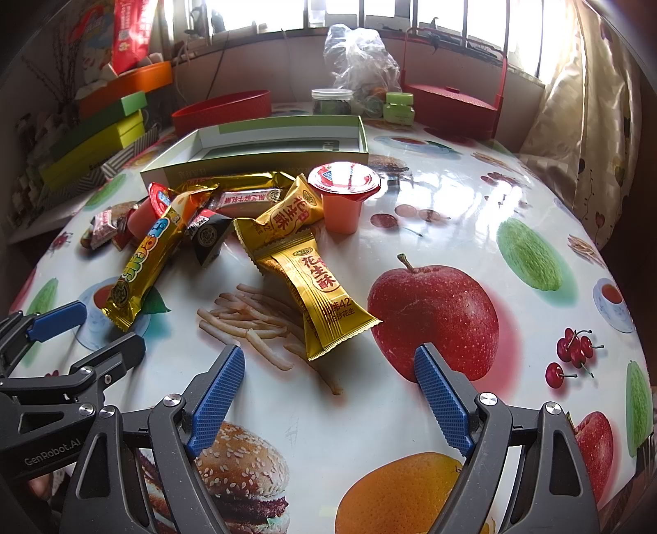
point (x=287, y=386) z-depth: 11 centimeters
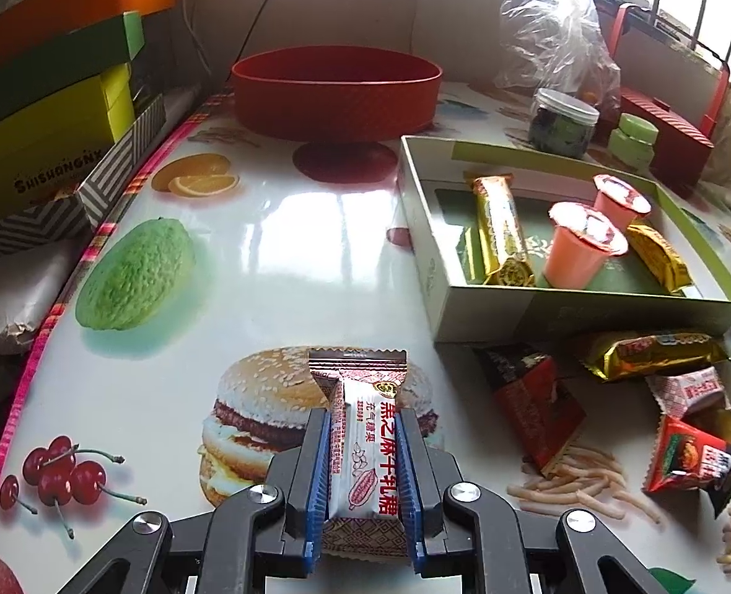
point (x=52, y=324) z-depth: 16 centimeters
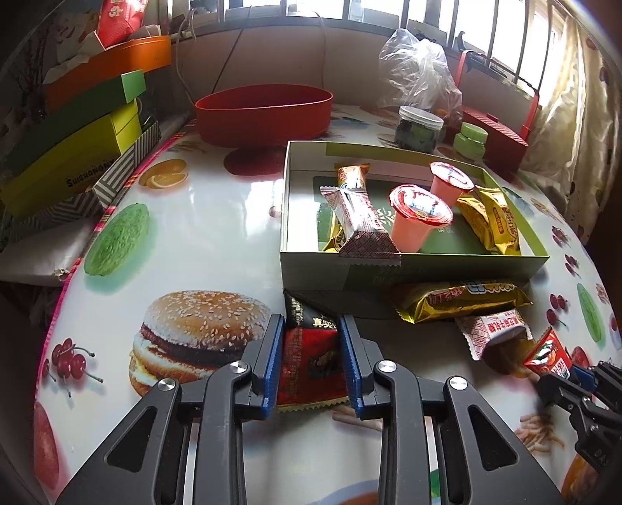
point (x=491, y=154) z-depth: 34 centimeters
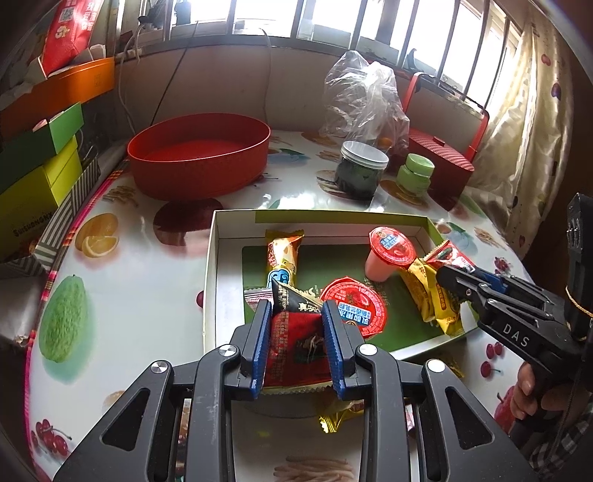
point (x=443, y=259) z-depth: 17 centimeters
